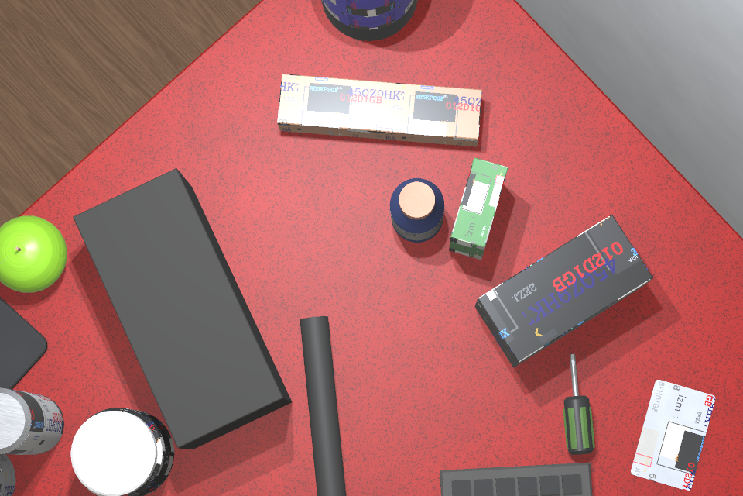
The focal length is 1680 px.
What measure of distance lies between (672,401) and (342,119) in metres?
0.378

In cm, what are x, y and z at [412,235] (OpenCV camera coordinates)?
(3.6, -1.0, 145.0)

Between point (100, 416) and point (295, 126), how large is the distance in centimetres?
30.6

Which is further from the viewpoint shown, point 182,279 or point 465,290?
point 465,290

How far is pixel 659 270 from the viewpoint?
1.482m

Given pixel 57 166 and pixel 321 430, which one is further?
pixel 57 166

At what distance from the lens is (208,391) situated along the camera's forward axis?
4.533ft

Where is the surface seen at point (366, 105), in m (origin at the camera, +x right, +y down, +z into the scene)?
(-0.004, -0.124, 1.471)

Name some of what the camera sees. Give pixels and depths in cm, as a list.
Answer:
- bottle (417, 210): 139.6 cm

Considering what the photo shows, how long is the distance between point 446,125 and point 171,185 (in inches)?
9.71

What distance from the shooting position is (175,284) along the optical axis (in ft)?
4.572

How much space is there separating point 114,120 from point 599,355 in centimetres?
117.7

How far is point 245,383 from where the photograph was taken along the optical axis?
138.2 centimetres

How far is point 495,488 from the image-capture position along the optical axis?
4.752 feet

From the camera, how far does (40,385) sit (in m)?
1.485

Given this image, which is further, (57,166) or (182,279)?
(57,166)

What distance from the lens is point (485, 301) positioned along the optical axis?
4.609 ft

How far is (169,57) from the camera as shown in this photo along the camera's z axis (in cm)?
247.2
